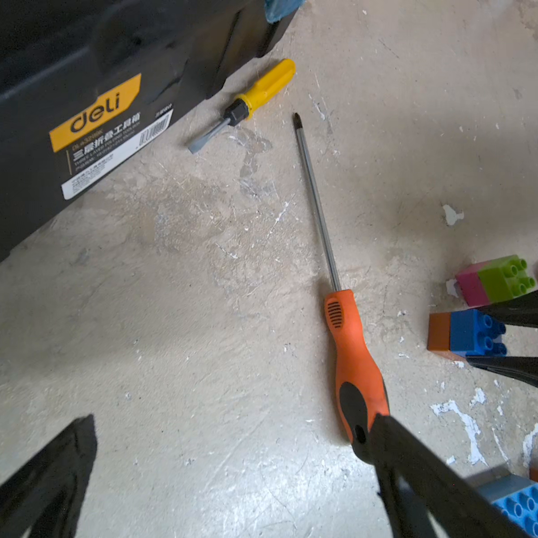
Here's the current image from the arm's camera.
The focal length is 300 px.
How distant is the orange screwdriver at pixel x=361, y=393 from the gripper fingertips?
=> ~5.3 inches
